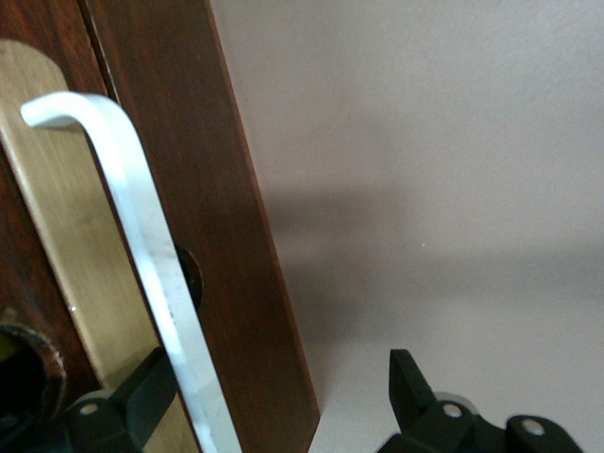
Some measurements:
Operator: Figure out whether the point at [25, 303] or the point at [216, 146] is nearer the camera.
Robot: the point at [25, 303]
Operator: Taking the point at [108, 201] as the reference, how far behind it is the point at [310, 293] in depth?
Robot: 14.2 centimetres
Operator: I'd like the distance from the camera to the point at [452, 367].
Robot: 26.1 centimetres
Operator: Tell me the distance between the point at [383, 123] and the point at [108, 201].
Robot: 16.7 centimetres
